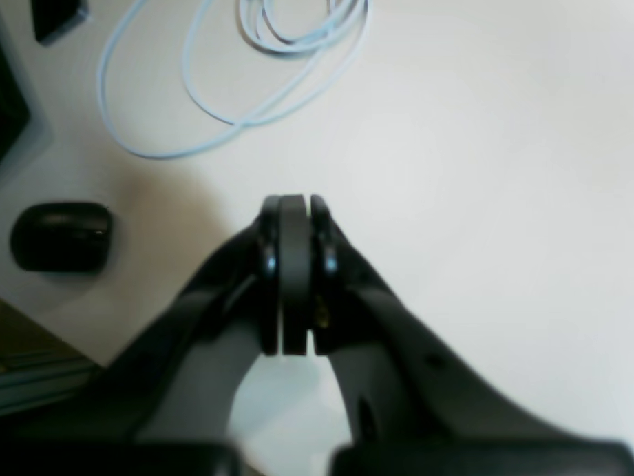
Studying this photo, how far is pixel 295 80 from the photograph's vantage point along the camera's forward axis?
0.974ft

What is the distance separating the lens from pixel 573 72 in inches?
8.86

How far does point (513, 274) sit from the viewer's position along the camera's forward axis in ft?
0.703

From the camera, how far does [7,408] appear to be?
1.554 ft

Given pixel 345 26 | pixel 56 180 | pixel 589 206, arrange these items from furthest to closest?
pixel 56 180
pixel 345 26
pixel 589 206

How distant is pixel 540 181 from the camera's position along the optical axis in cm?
21.9

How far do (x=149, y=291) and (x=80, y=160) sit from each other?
0.586 feet

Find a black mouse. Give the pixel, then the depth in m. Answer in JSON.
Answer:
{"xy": [61, 236], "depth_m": 0.307}

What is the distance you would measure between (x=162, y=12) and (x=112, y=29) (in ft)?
0.234

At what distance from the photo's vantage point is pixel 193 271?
294mm

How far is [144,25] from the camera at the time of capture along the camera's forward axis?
1.249 feet

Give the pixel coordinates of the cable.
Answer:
[272, 47]

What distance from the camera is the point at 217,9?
1.138 feet

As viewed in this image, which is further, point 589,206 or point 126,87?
point 126,87

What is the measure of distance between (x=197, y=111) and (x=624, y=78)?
29.9 centimetres

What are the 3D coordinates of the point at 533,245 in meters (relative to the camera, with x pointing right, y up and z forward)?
(0.119, -0.004, 0.214)

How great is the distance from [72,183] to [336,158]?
287 millimetres

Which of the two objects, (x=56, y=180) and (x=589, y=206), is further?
(x=56, y=180)

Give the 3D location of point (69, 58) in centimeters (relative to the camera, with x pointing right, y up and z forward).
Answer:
(-28.7, 20.9, 41.3)
